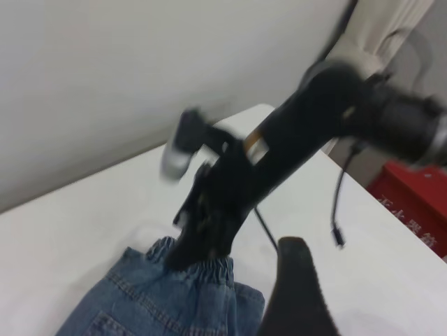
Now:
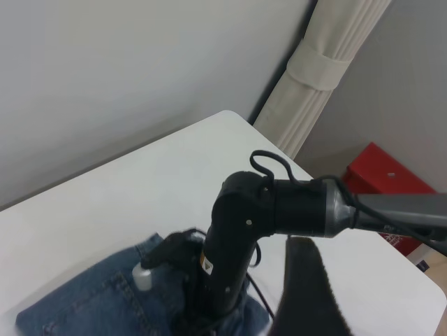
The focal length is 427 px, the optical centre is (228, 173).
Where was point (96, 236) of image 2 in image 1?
[137, 218]
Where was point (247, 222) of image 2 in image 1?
moved
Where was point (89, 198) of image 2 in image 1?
[132, 182]
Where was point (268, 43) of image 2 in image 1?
[309, 36]
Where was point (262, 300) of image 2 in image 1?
hidden
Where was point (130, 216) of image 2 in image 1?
[170, 201]
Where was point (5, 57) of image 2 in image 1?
[62, 42]
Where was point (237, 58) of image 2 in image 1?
[277, 50]
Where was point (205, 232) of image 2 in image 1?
hidden
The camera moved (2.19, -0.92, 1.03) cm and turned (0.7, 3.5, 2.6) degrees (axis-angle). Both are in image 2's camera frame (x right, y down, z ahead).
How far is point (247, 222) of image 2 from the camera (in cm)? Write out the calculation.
In image 1: it moved, so can't triangulate
Depth by eye ~ 43.5 cm
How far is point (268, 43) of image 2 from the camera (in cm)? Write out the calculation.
In image 1: (309, 36)
Lens distortion: small
Corrected for the turn = (309, 36) rotated by (-0.7, -3.5, -2.6) degrees = (276, 40)
Parallax in x = 276 - 268 = 8 px, too small to triangulate
Depth by eye ~ 123.9 cm
